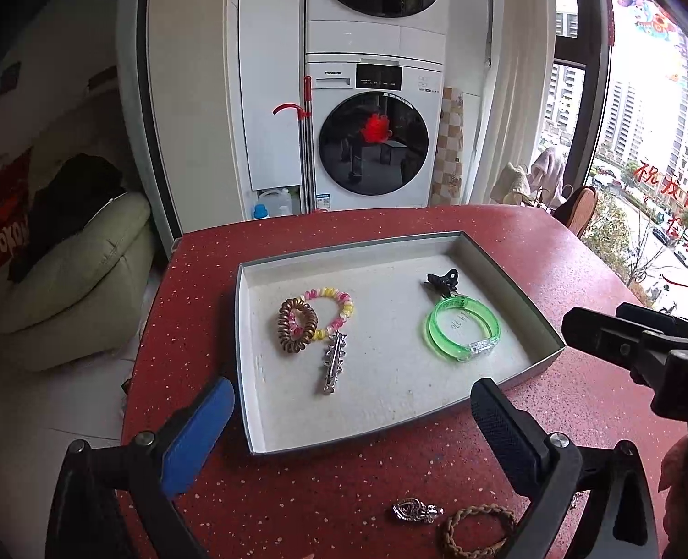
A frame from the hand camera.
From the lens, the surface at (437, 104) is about 41 inches away.
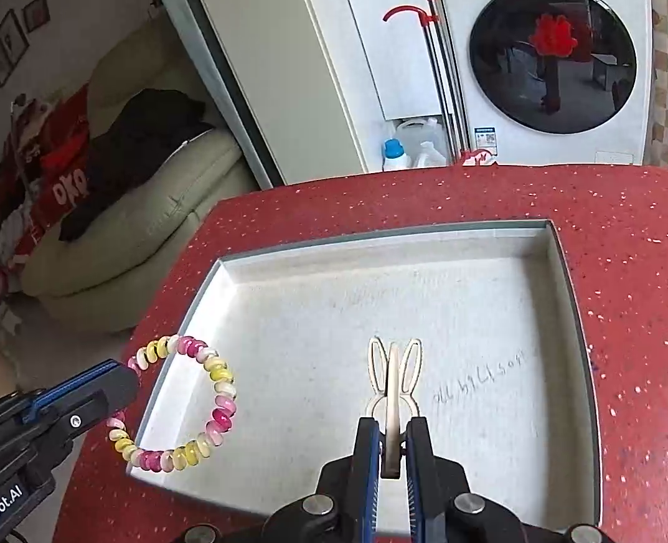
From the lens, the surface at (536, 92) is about 37 inches away.
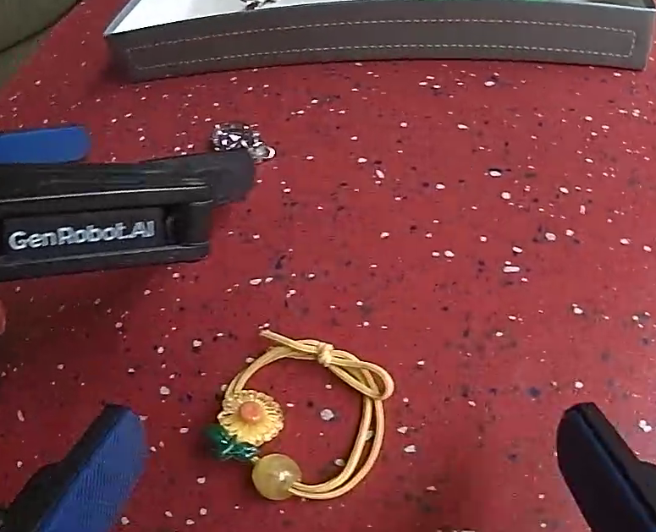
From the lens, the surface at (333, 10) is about 9 inches away.
